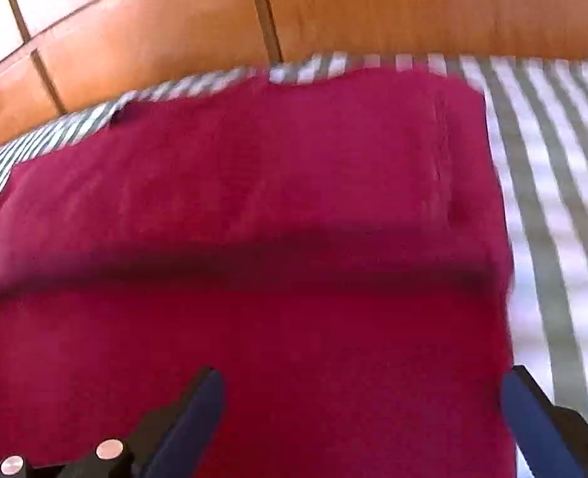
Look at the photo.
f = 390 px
Question: From this vantage point, how far off is pixel (437, 457)?
Answer: roughly 11.4 centimeters

Question: As seen in the photo, which lies farther from the camera: pixel (211, 241) or pixel (107, 2)?
Answer: pixel (107, 2)

Question: Quick check: how far is pixel (107, 2) from pixel (523, 470)?
Answer: roughly 60.8 centimeters

Question: How far is pixel (355, 346) located from pixel (560, 66)?
Answer: roughly 35.5 centimeters

Question: What's the camera depth reading for pixel (523, 470)?
Answer: roughly 10.4 centimeters

Question: How much farther off is pixel (560, 66) than pixel (367, 94)?
Answer: roughly 5.8 centimeters

Question: Can you measure pixel (367, 94) to pixel (437, 457)?
Answer: roughly 21.0 centimeters

